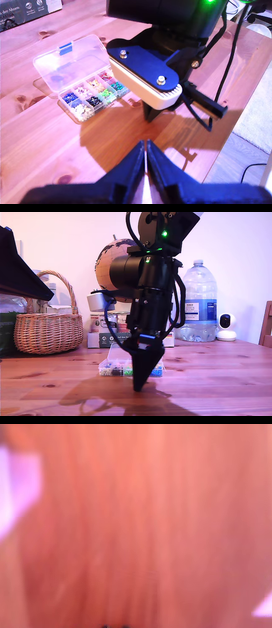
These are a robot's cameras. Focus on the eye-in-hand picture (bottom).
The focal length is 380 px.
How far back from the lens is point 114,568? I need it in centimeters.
12.9 cm
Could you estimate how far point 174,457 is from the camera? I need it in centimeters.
12.8 cm
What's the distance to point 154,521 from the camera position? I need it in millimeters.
129 mm
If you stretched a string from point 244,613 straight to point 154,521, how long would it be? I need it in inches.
1.8 in
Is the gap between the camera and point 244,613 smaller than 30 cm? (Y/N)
Y
